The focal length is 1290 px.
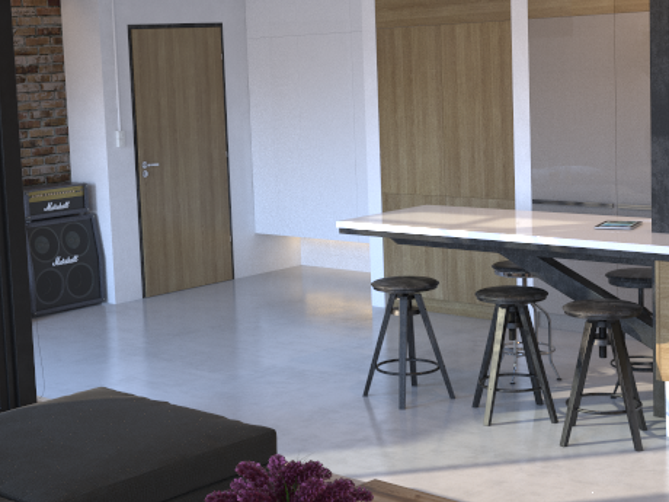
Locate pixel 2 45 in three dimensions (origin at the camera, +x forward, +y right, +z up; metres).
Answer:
(5.84, -1.54, 0.95)

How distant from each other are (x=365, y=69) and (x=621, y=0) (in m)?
2.02

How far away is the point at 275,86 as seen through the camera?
10.5 metres

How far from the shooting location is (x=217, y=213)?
34.6ft

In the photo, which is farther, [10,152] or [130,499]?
[10,152]

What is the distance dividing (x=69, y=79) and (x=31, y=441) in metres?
5.95

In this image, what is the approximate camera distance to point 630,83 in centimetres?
786

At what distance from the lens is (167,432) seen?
438 centimetres

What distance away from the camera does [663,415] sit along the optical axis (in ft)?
21.2

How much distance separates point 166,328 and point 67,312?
1.09m

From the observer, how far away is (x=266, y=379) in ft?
24.3

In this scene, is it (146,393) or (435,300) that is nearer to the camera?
(146,393)

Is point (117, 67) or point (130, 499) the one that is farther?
point (117, 67)

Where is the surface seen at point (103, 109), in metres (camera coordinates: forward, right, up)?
(9.61, -1.74, 1.07)

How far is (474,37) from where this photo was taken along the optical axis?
854cm

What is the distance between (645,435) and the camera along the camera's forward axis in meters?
6.18

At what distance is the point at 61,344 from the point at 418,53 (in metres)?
3.11

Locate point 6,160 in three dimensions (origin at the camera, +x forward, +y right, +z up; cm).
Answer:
(590, -153, 42)

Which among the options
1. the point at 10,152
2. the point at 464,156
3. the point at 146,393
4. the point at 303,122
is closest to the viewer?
the point at 10,152

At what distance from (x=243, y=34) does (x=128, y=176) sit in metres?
1.69

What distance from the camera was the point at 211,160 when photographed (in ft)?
34.3

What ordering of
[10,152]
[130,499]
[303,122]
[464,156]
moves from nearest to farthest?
[130,499] < [10,152] < [464,156] < [303,122]

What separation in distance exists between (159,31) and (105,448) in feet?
20.4
